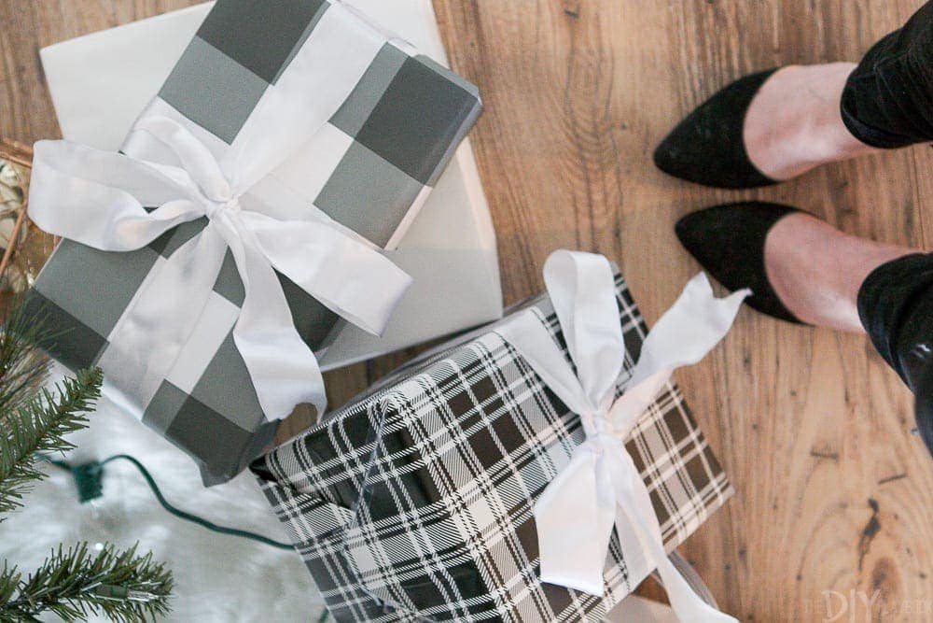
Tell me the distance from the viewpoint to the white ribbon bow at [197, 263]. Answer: I'd say 0.815 metres.
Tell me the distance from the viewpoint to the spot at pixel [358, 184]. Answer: I'd say 0.814 metres.
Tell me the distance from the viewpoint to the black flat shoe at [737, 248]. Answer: I'd say 1.027 metres.
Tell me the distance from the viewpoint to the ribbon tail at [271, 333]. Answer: I'd say 0.810 metres.
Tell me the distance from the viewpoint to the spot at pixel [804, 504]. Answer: I'd say 1.051 metres.
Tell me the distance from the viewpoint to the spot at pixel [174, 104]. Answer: I'd say 0.823 metres.
